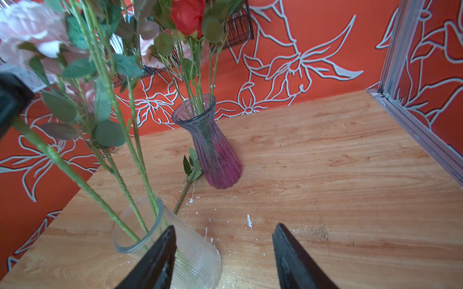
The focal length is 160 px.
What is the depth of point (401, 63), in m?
0.47
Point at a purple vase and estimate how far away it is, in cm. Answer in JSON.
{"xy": [219, 160], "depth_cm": 39.3}
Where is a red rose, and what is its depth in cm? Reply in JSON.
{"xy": [187, 9], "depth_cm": 24.8}
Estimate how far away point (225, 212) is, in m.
0.39
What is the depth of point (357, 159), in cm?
37.7
